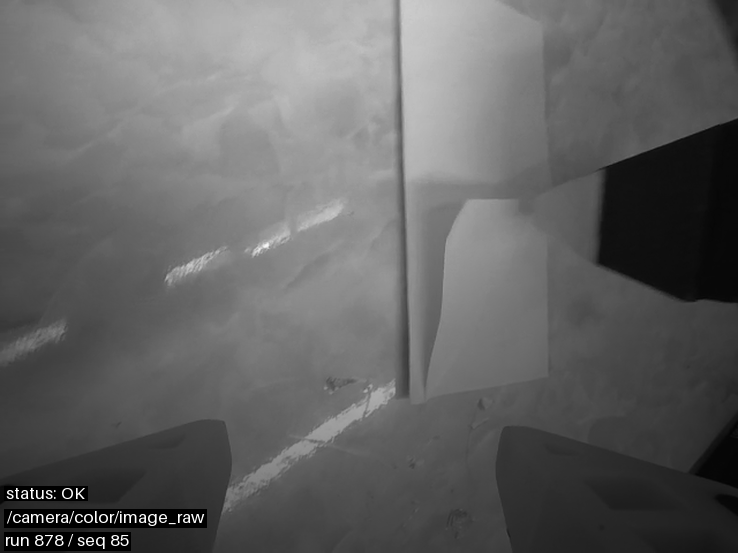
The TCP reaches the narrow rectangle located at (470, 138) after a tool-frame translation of 2.0 in right, 1.5 in up and 6.2 in forward.
